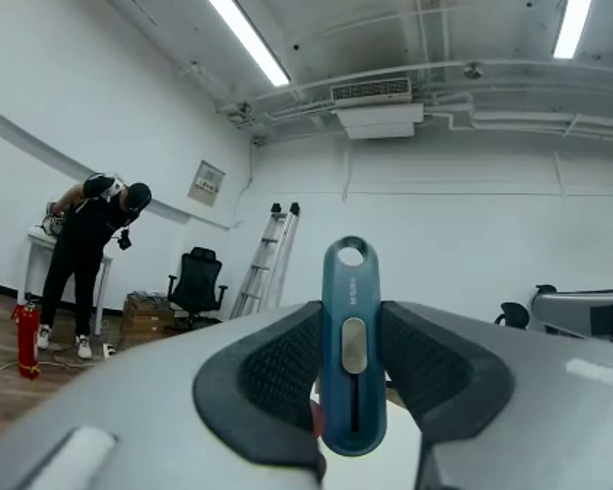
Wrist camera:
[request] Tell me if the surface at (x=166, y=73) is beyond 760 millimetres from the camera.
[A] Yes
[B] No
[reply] [A] Yes
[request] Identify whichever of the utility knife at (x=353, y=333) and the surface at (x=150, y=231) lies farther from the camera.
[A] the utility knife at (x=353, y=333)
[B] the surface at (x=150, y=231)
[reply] [B] the surface at (x=150, y=231)
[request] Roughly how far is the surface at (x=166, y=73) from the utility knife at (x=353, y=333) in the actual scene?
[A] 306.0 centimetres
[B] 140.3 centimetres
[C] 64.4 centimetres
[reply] [A] 306.0 centimetres
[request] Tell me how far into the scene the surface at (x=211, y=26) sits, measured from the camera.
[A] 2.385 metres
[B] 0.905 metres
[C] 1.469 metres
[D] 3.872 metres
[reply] [C] 1.469 metres
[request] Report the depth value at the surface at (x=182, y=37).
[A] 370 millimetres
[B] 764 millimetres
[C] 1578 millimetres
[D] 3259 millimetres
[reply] [C] 1578 millimetres
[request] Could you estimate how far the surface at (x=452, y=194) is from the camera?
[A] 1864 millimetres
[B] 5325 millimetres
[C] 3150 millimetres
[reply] [A] 1864 millimetres
